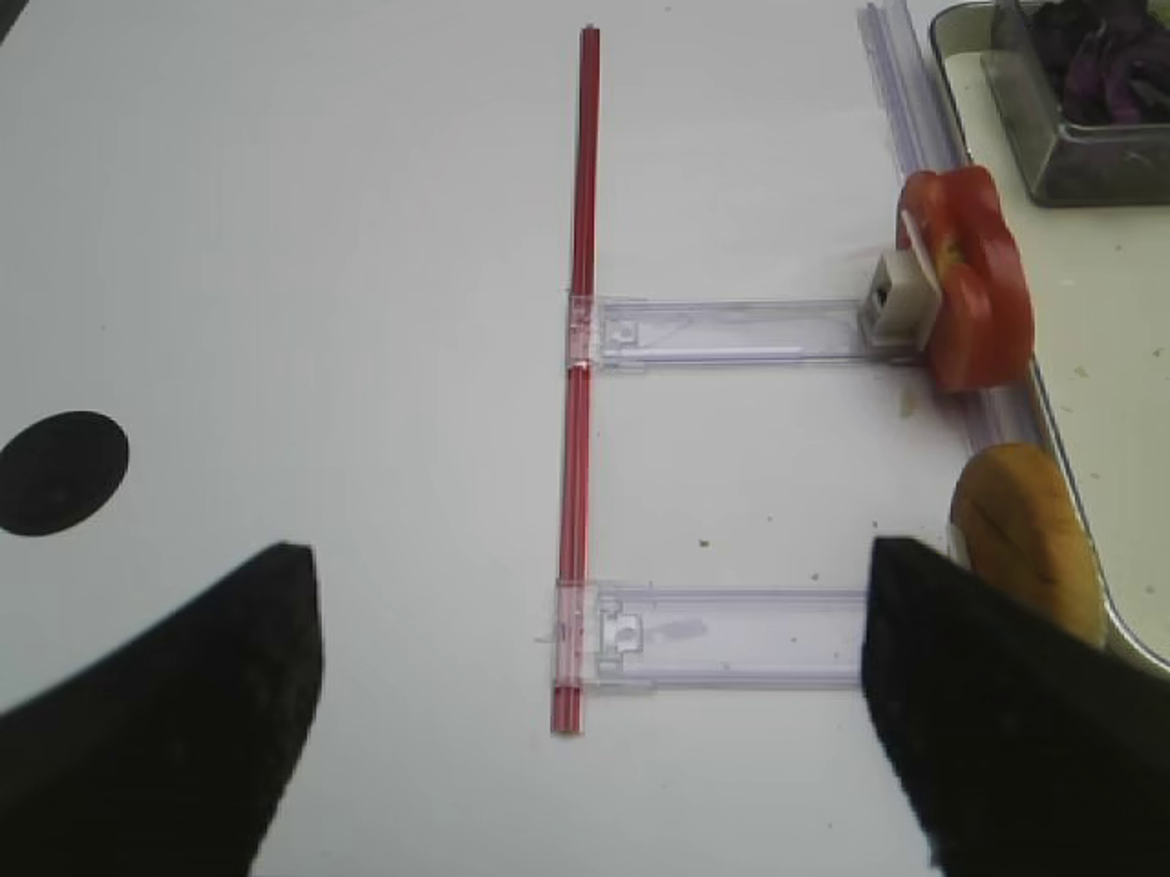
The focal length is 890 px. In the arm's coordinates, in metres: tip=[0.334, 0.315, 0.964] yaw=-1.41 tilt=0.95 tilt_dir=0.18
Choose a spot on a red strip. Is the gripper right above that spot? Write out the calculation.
Red strip: pixel (576, 364)
Going straight down, the gripper lands at: (598, 827)
Offset right in the picture ≈ -0.007 m
Offset up in the picture ≈ 0.188 m
Picture right, in the arm's axes = (cos(yaw), sin(yaw)) = (cos(-1.41), sin(-1.41)) = (0.160, -0.987)
Picture up, in the arm's axes = (-sin(yaw), cos(yaw)) = (0.987, 0.160)
Move = offset right × picture right + offset up × picture up = -0.007 × (0.160, -0.987) + 0.188 × (0.987, 0.160) = (0.184, 0.037) m
New position = tip + move = (0.334, 0.315) + (0.184, 0.037) = (0.518, 0.352) m
Length of the move = √(0.184² + 0.037²) = 0.188 m
Lined up (within 0.02 m)? 0.188 ≥ 0.02, so no
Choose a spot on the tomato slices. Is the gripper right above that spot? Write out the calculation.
Tomato slices: pixel (969, 273)
Going straight down, the gripper lands at: (598, 827)
Offset right in the picture ≈ 0.143 m
Offset up in the picture ≈ 0.179 m
Picture right, in the arm's axes = (cos(yaw), sin(yaw)) = (cos(-1.41), sin(-1.41)) = (0.160, -0.987)
Picture up, in the arm's axes = (-sin(yaw), cos(yaw)) = (0.987, 0.160)
Move = offset right × picture right + offset up × picture up = 0.143 × (0.160, -0.987) + 0.179 × (0.987, 0.160) = (0.200, -0.113) m
New position = tip + move = (0.334, 0.315) + (0.200, -0.113) = (0.534, 0.202) m
Length of the move = √(0.200² + (-0.113)²) = 0.230 m
Lined up (within 0.02 m)? 0.230 ≥ 0.02, so no
